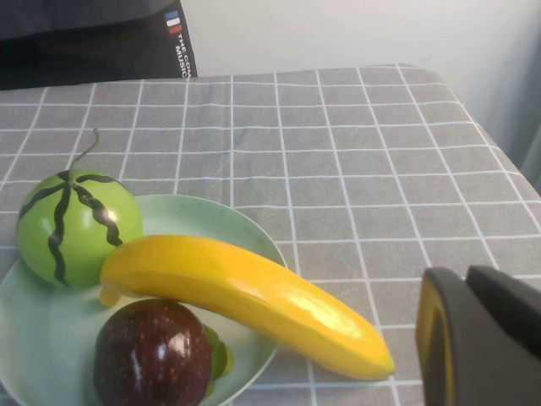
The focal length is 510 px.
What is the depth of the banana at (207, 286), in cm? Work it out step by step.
Physical size ≈ 16.9 cm
Edge pixels: (108, 257), (381, 338)
Size in pixels = √((381 − 108)² + (338 − 257)²) = 285 px
Depth = focal length × physical size / size in pixels = 510 × 16.9 / 285 = 30.2 cm
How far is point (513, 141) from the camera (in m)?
1.081
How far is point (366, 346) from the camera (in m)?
0.294
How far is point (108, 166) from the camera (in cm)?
46.3
